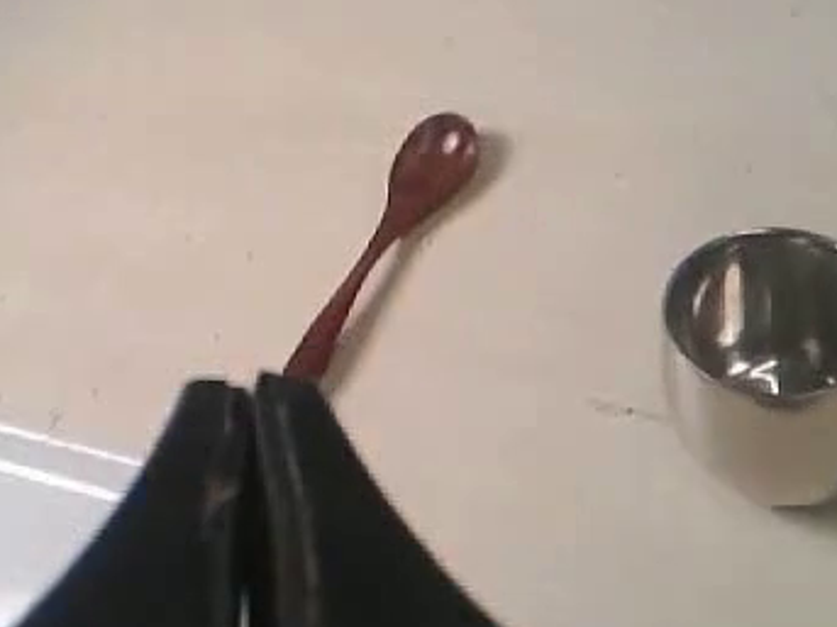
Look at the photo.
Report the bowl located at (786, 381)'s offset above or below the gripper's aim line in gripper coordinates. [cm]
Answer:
down by 14.0 cm
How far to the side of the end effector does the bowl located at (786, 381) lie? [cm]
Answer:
right by 17.6 cm
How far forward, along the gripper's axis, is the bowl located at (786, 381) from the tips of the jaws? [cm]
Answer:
about 24.1 cm
